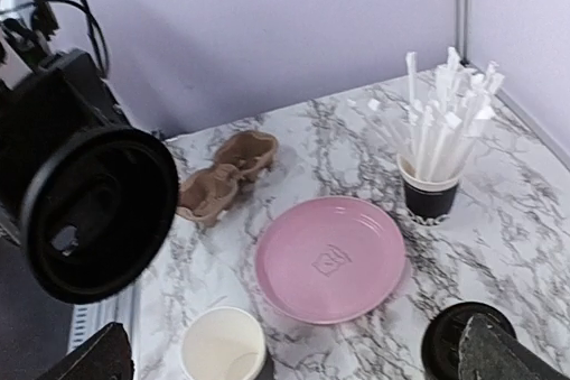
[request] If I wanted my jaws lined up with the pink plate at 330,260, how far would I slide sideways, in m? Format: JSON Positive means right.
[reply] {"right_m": 0.05}
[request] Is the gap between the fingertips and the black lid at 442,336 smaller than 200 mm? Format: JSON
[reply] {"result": false}
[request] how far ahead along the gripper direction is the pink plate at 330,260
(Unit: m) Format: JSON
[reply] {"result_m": 0.33}
